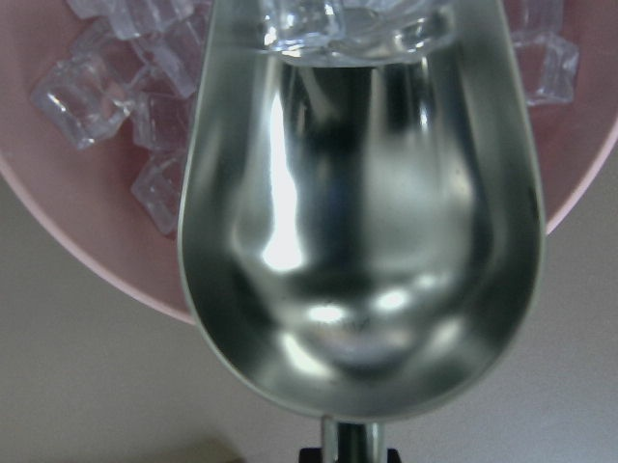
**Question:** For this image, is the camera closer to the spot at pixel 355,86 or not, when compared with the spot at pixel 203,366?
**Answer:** Yes.

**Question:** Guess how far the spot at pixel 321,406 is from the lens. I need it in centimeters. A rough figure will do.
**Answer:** About 12 centimeters.

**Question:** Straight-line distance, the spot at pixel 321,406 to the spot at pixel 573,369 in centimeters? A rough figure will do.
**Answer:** About 20 centimeters.

